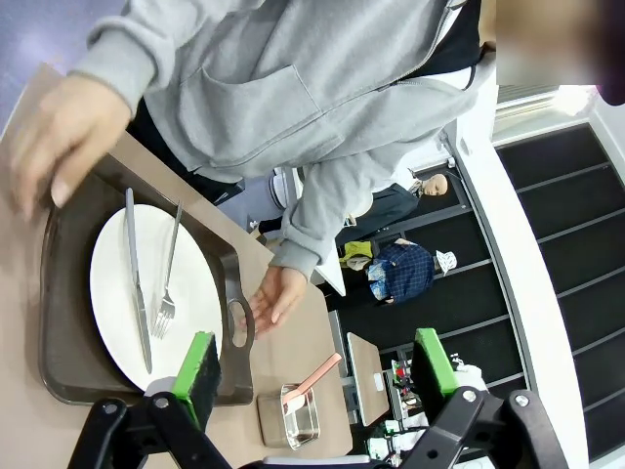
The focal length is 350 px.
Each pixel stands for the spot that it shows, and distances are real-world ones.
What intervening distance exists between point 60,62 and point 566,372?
4.721 meters

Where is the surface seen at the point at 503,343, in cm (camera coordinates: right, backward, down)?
(216.9, -349.9, 117.1)

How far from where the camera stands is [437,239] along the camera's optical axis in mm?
4176

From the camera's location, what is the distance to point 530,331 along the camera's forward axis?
3163 millimetres

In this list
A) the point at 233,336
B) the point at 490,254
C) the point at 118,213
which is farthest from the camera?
the point at 490,254

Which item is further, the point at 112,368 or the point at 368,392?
the point at 368,392

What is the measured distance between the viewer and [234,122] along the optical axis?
0.483 metres

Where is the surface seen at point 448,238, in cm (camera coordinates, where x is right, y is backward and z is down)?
(167.4, -411.9, -1.1)

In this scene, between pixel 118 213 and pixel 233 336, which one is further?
pixel 233 336

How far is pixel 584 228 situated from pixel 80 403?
14.346ft

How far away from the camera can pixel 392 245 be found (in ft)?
10.884

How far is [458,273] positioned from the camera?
156.69 inches

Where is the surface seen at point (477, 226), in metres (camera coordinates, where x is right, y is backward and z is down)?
(2.010, -3.999, -0.165)

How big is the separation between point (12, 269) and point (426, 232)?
4387 millimetres

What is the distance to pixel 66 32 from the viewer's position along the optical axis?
1.249 m

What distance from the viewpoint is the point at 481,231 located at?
12.829ft

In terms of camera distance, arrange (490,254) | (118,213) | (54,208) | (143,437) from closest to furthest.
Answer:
(143,437), (54,208), (118,213), (490,254)

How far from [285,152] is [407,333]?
13.021 feet

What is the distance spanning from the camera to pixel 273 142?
520 millimetres

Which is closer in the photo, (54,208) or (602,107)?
(54,208)

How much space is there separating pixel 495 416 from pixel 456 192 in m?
4.565

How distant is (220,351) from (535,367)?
3.697 m

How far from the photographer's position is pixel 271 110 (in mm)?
475
